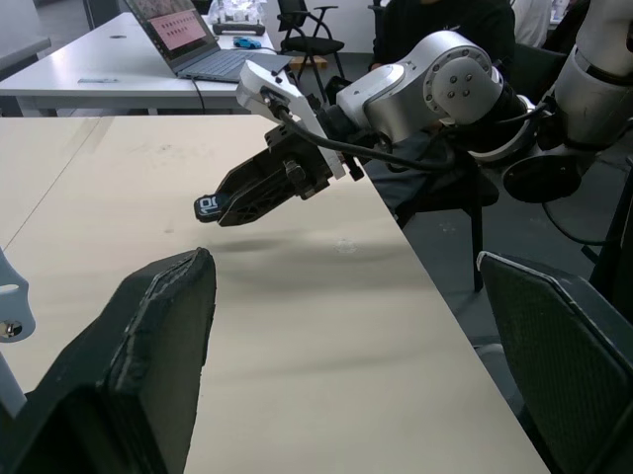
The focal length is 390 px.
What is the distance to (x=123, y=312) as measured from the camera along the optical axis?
0.064 m

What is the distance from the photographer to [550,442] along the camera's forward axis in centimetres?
7.4

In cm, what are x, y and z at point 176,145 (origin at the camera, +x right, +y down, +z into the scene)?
(-19.8, -12.7, 55.6)

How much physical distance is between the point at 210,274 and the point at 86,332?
3.6cm

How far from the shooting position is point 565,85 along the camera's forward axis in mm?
303

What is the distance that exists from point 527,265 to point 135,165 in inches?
20.20

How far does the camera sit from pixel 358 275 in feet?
1.152

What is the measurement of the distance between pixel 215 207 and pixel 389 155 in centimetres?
15.4

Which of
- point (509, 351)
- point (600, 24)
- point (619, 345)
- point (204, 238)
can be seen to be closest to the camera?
point (619, 345)

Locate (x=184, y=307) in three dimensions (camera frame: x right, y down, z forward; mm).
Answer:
(-25, 14, 74)

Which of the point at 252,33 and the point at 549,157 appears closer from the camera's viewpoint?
the point at 549,157

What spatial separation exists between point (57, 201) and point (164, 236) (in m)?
0.148

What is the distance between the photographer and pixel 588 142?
0.315 m

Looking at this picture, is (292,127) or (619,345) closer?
(619,345)

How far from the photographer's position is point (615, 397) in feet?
0.190

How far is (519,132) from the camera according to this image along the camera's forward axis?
0.327 meters

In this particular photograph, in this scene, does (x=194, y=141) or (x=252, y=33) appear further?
(x=252, y=33)

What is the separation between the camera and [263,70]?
28.8 cm

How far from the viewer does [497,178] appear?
1.203 feet

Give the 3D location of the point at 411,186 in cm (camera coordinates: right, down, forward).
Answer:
(25.6, -12.6, 102.0)

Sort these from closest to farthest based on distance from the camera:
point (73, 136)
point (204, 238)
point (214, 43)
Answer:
point (204, 238), point (73, 136), point (214, 43)

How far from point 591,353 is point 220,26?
157.2 cm

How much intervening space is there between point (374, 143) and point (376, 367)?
0.185 m
